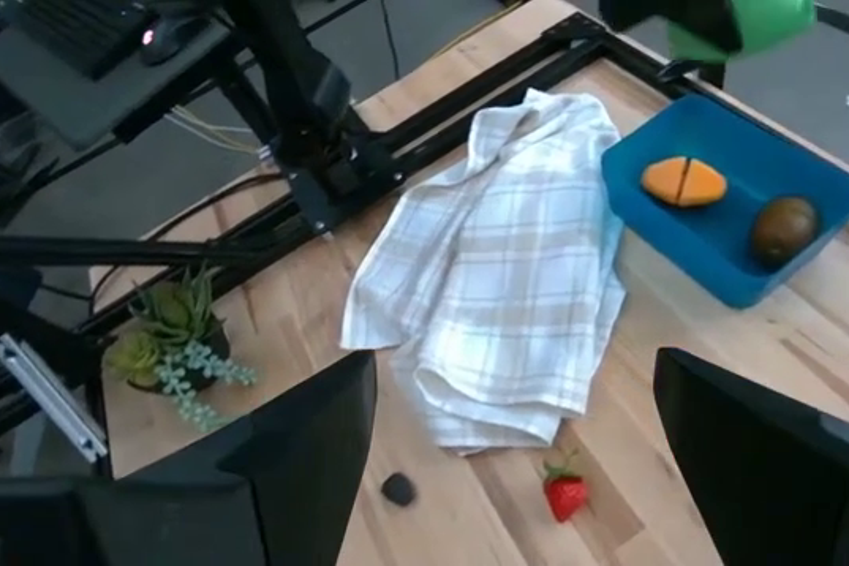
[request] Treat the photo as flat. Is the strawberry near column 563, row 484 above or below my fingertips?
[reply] below
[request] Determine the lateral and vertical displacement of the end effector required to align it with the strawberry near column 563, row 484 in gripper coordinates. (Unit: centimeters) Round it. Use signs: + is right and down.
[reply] [6, 22]
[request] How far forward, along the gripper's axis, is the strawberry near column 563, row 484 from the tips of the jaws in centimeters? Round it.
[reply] 20
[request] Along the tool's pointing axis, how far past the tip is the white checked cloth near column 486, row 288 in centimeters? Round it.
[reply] 37
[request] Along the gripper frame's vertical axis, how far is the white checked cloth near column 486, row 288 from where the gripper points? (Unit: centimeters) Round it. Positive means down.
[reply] 12
